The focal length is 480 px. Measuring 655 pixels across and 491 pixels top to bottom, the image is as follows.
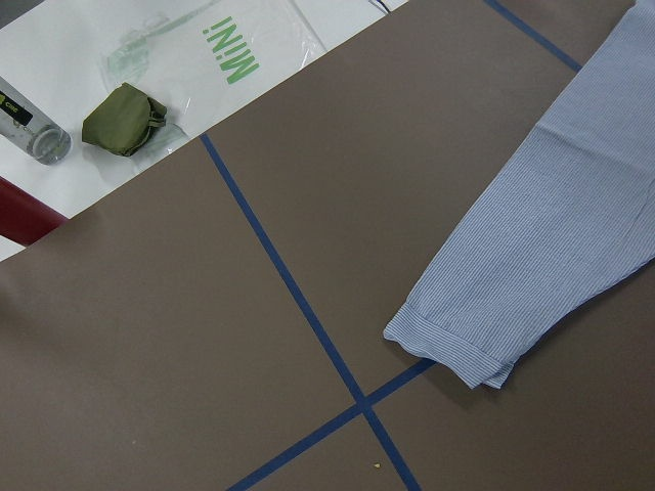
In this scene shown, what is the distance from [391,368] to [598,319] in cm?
18.9

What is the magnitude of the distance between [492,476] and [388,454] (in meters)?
0.09

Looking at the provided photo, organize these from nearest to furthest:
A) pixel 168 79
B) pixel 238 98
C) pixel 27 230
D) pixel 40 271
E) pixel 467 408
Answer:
pixel 467 408, pixel 40 271, pixel 27 230, pixel 238 98, pixel 168 79

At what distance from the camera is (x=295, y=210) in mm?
541

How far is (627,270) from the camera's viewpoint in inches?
17.01

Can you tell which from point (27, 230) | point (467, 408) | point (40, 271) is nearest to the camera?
point (467, 408)

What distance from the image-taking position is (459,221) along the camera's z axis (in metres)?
0.49

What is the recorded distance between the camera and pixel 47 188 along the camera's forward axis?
779 millimetres

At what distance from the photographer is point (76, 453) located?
0.48m

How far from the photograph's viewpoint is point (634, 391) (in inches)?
15.55

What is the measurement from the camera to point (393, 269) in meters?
0.49

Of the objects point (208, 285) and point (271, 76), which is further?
point (271, 76)

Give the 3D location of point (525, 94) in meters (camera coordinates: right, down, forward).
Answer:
(0.221, -0.172, 0.533)

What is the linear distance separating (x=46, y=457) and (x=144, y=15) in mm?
784

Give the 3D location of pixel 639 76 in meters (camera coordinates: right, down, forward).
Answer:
(0.334, -0.185, 0.508)

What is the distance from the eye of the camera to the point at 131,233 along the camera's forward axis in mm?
580

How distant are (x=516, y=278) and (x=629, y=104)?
23.1 centimetres

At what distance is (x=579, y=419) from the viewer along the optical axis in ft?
1.30

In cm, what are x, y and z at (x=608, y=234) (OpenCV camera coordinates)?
(26.5, -1.3, 45.0)

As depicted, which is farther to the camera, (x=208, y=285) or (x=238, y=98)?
(x=238, y=98)

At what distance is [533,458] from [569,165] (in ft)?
0.94

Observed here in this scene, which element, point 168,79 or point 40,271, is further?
point 168,79

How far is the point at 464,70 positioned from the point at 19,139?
67.5cm
